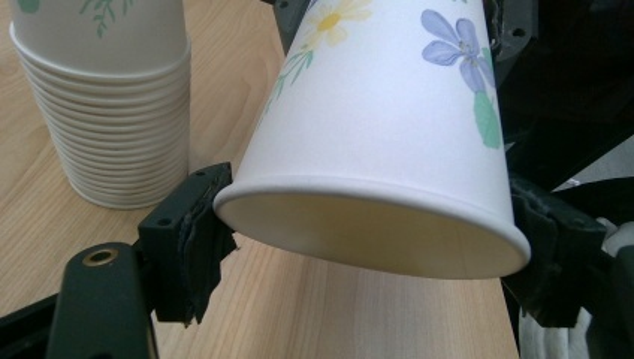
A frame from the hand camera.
Which is farther from the spot the photo was taken from, the cup near x=389, y=141 or pixel x=561, y=141?

pixel x=561, y=141

Next, the distance between the cup near x=389, y=141 and pixel x=525, y=325. (Unit: inches) Just the number.

10.3

Can you measure pixel x=561, y=141 to pixel x=69, y=189 (inches)? Just the number.

18.9

Need the closer of pixel x=145, y=91 and pixel x=69, y=189 to the camera.

pixel x=145, y=91

